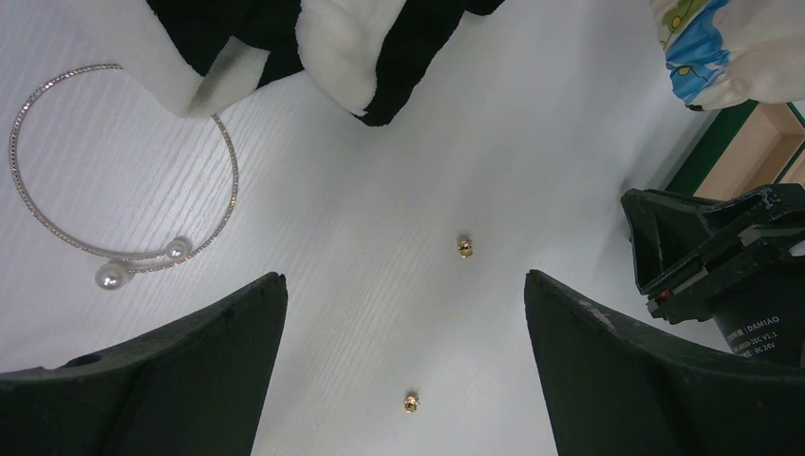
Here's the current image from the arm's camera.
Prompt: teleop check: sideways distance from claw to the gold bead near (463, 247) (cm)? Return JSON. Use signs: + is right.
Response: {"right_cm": 4.0}

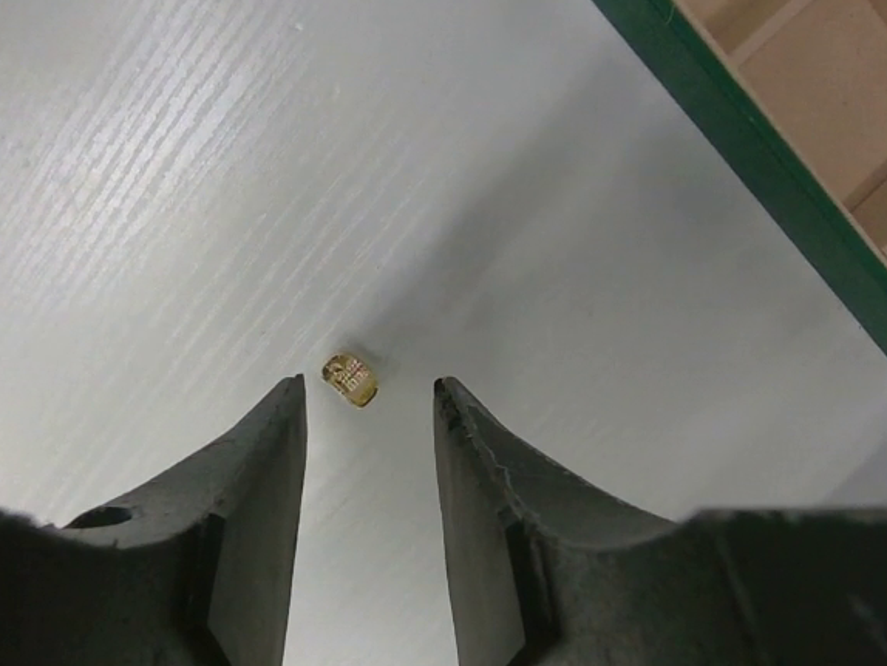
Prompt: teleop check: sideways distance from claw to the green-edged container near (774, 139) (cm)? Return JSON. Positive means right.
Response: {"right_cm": 8.2}

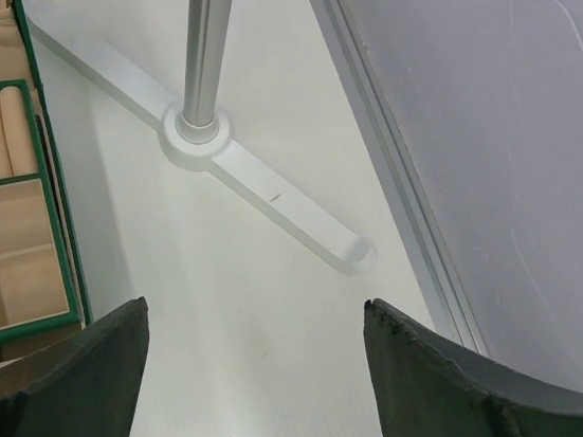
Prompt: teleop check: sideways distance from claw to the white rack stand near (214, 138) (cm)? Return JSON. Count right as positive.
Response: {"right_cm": -3.6}

